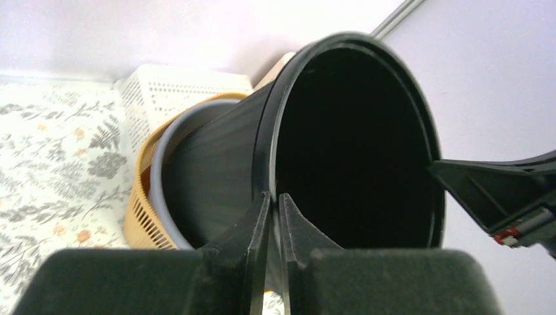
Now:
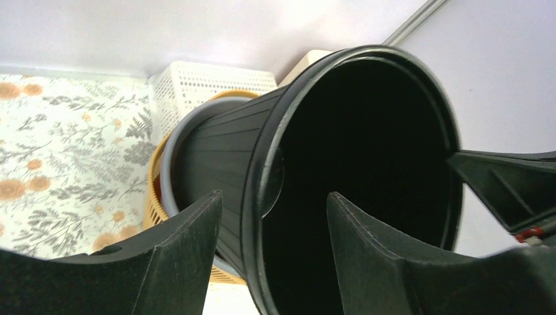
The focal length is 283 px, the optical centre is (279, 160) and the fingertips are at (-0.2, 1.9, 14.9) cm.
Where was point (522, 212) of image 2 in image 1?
[498, 214]
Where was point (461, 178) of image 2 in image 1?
[441, 184]
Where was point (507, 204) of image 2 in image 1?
[484, 207]
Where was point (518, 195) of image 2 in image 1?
[493, 199]
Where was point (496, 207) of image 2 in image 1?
[474, 211]
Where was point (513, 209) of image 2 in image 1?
[489, 211]
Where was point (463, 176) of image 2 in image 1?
[442, 182]
